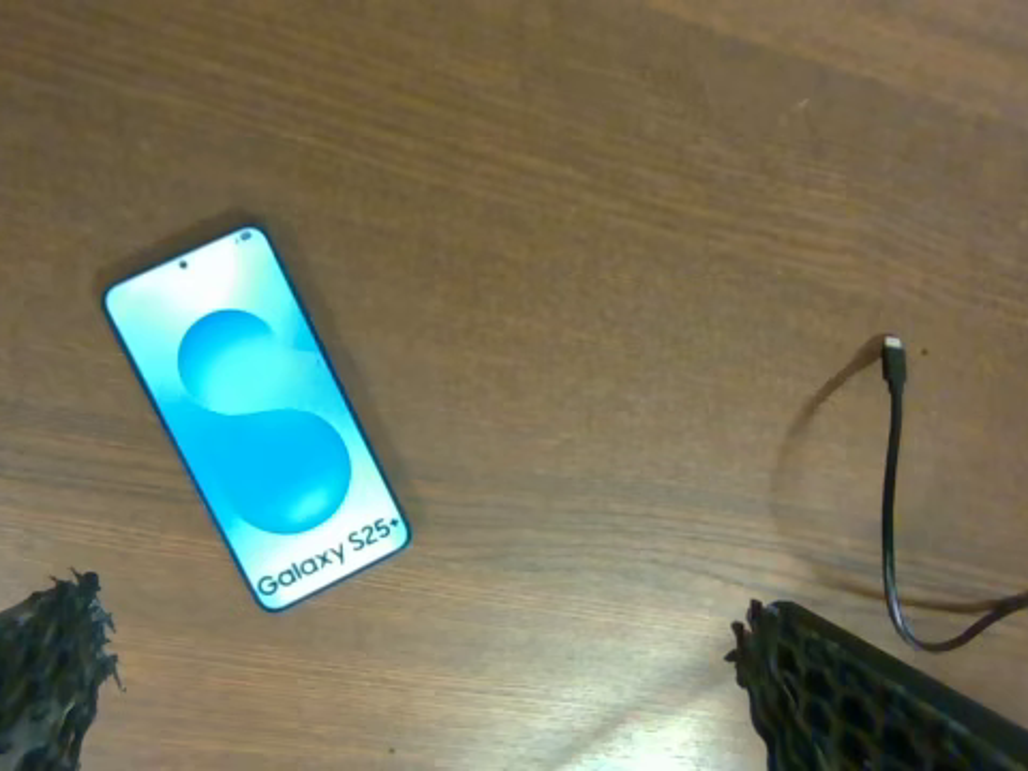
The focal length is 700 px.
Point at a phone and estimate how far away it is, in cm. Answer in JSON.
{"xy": [208, 318], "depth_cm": 30.2}
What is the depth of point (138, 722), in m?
0.31
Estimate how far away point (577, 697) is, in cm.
34.9
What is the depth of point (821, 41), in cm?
35.7
